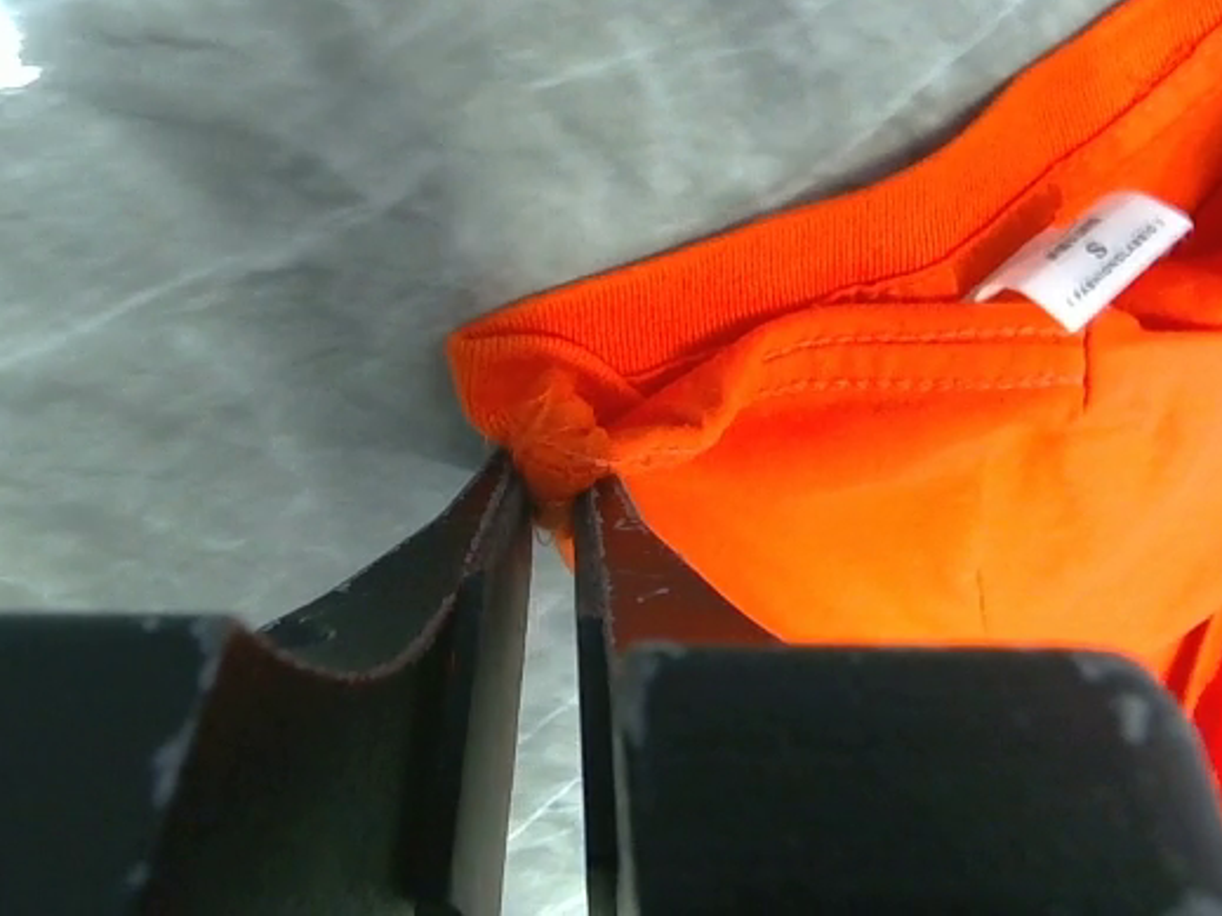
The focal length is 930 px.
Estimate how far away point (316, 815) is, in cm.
5.2
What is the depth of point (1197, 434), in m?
0.170
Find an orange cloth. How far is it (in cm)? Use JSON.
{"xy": [884, 458], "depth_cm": 15.5}
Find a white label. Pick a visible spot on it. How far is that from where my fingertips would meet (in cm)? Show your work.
Where the fingertips would meet: at (553, 466), depth ≈ 14.9 cm
White label: at (1072, 269), depth ≈ 14.3 cm
Ahead = object depth − fingertip depth = 14.3 − 14.9 = -0.6 cm
Right of the fingertips ≈ 8.1 cm
Down from the fingertips ≈ -3.1 cm
Straight-line distance = √(ahead² + right² + down²) = √((-0.6)² + 8.1² + (-3.1)²) = 8.7 cm
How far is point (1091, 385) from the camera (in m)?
0.156
